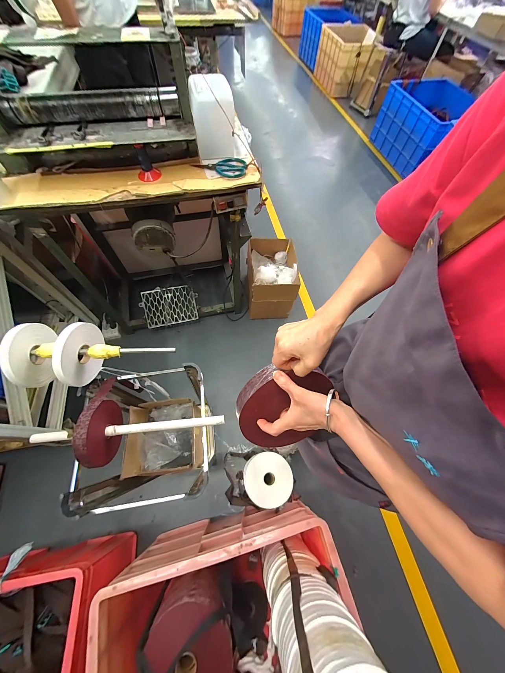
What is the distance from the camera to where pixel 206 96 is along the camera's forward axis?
2.066 ft

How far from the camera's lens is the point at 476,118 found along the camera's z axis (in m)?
0.17

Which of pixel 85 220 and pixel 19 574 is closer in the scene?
pixel 19 574

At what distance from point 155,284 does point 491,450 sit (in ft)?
5.52

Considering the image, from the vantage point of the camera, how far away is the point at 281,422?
1.120ft

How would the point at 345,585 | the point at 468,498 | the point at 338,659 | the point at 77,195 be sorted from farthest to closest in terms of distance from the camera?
the point at 77,195 > the point at 345,585 > the point at 338,659 > the point at 468,498

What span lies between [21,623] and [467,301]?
138.6 cm

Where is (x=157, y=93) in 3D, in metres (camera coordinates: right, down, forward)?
(-0.269, -0.685, 0.634)

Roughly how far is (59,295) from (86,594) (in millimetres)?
1059

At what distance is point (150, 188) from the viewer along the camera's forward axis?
67.2 centimetres

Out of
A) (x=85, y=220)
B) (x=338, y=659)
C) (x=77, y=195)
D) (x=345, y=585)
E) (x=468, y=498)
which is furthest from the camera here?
(x=85, y=220)

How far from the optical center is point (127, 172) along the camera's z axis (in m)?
0.71

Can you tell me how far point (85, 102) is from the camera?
0.62m

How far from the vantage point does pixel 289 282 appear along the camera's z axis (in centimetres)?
129.6

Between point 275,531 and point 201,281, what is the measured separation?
53.70 inches

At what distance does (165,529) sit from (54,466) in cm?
68.5

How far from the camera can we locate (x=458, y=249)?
0.552 feet

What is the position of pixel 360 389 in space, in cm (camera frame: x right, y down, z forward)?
(13.0, 6.4, 26.9)

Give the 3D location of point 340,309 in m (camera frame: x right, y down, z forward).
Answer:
(0.126, -0.039, 0.323)

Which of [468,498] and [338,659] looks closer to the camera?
[468,498]

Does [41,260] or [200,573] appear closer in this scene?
[200,573]

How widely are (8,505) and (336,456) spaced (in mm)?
1437

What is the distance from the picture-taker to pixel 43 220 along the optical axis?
715 millimetres
